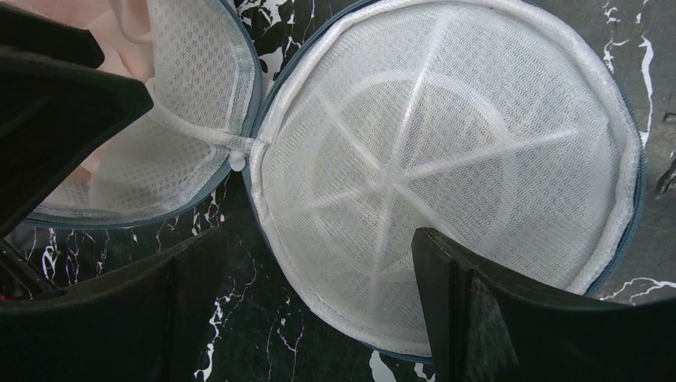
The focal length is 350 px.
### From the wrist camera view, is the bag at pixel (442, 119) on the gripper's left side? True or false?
false

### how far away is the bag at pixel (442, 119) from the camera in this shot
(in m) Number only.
0.144

